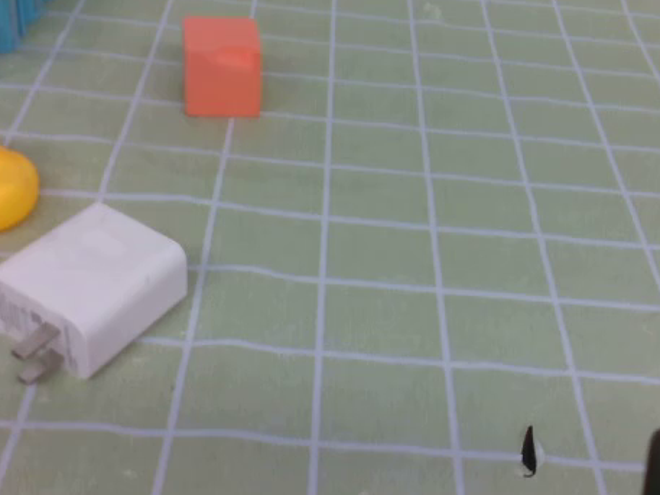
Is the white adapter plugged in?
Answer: No, it's unplugged.
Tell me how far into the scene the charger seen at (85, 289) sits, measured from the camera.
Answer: Roughly 30.4cm
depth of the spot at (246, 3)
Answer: Roughly 54.3cm
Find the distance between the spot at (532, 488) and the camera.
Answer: Roughly 29.5cm
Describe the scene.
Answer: A green surface with a grid of pale lines holds a few objects, mostly toward the left. There is a white power adapter with metal prongs, a reddish-orange block, and part of a rounded yellow object at the left edge. Part of a blue object shows in the top left corner, and dark tips are visible at the lower right.
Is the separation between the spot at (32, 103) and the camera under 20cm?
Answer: No
